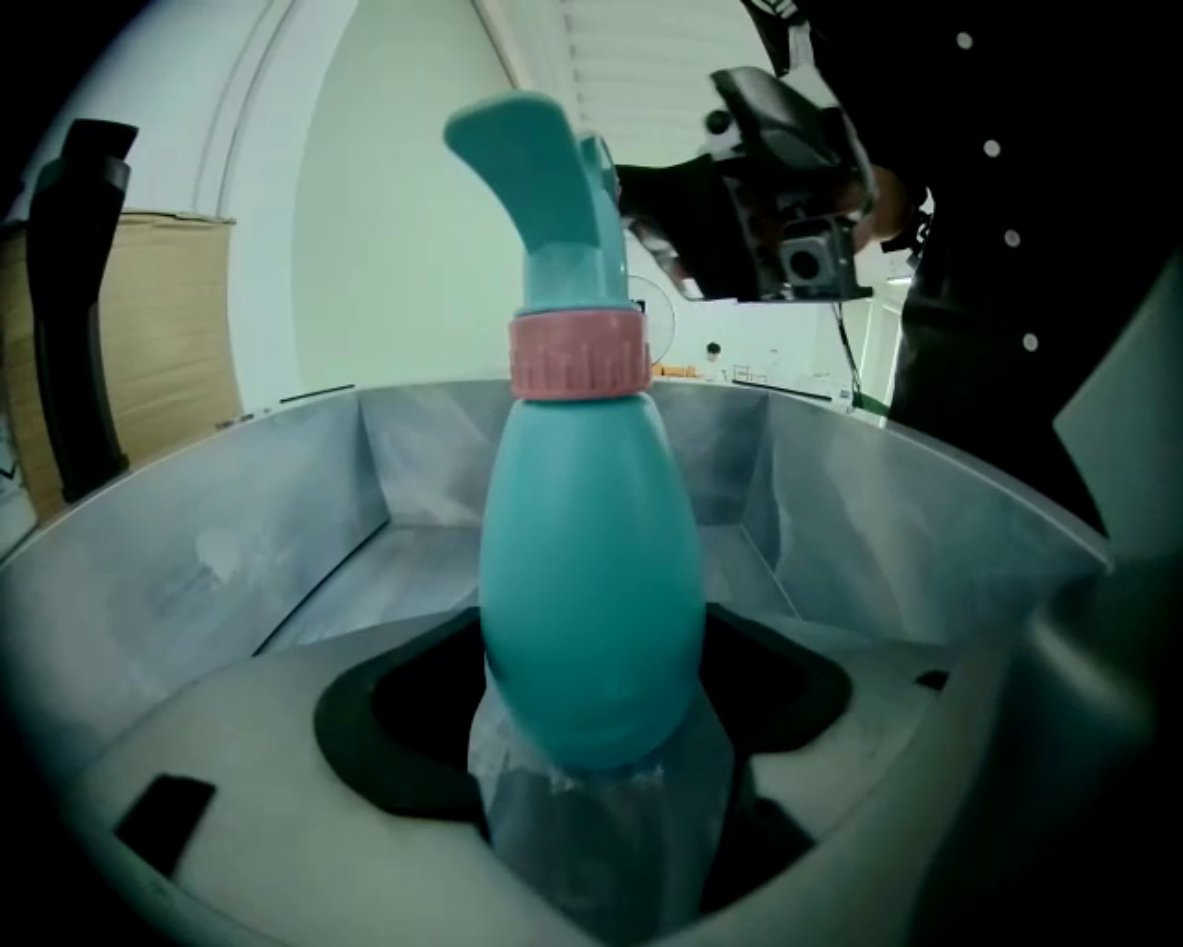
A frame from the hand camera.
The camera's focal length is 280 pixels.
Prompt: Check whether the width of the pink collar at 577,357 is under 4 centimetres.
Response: yes

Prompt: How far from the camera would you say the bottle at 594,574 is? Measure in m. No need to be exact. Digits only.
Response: 0.06

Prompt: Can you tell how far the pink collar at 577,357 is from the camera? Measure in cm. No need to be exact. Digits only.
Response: 5

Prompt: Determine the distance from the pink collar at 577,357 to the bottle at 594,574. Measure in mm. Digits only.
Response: 44

